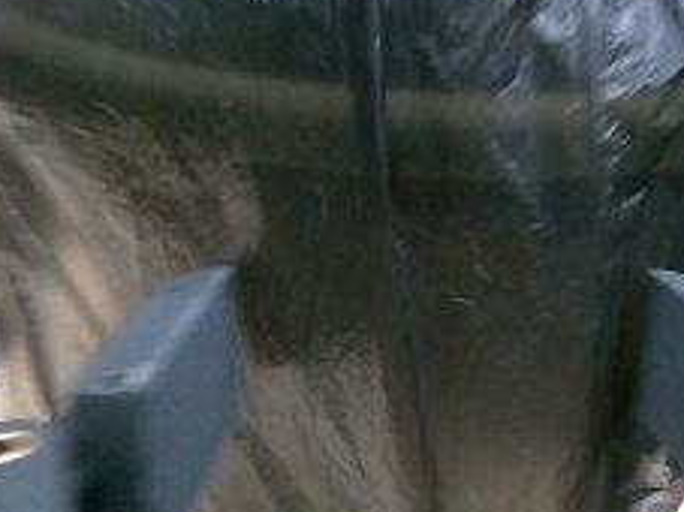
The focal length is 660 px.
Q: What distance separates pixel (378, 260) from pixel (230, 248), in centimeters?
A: 2.4 centimeters.
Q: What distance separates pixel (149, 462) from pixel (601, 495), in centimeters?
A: 7.0 centimeters.
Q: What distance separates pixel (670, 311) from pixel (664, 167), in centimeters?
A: 1.9 centimeters.
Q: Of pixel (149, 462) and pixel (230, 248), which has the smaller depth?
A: Pixel (149, 462).
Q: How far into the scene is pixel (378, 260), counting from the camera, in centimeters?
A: 9.3 centimeters.
